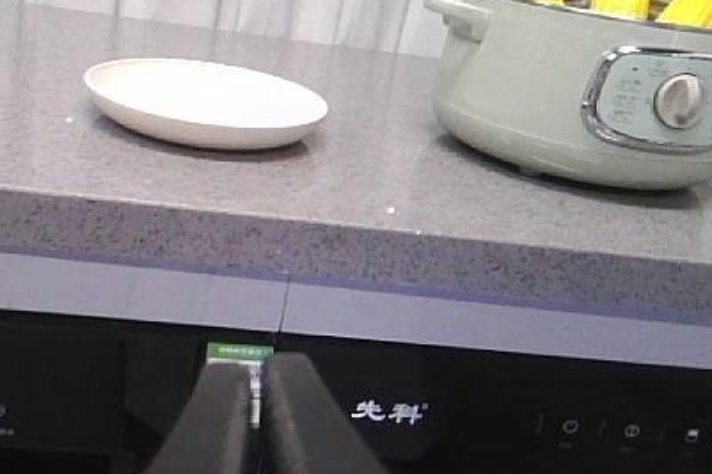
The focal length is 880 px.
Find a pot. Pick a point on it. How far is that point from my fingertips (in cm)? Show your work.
Where the fingertips would meet: at (250, 415), depth: about 12.0 cm
Pot: at (572, 91), depth: about 65.3 cm
Forward = object depth - fingertip depth = 65.3 - 12.0 = 53.3 cm
Right of the fingertips: about 23.9 cm
Down from the fingertips: about -10.6 cm
Total distance = sqrt(forward^2 + right^2 + down^2) = sqrt(53.3^2 + 23.9^2 + (-10.6)^2) = 59.4 cm
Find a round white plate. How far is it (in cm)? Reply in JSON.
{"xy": [201, 103], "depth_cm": 75.4}
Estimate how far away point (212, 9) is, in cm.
115.2
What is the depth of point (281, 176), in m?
0.628
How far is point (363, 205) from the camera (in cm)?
59.9
